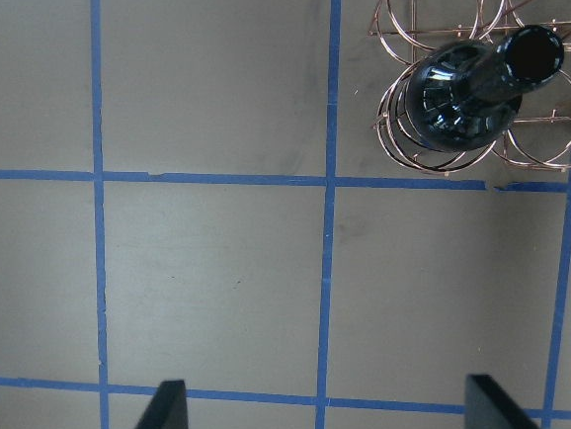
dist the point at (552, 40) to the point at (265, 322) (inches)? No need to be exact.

About 15 inches.

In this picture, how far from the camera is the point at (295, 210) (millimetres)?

About 471 millimetres.

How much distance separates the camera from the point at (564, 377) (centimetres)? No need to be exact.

About 47 centimetres.

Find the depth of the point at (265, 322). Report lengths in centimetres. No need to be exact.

About 49 centimetres.

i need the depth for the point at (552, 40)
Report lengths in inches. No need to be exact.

About 8 inches.

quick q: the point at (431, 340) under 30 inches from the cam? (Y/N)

Y.

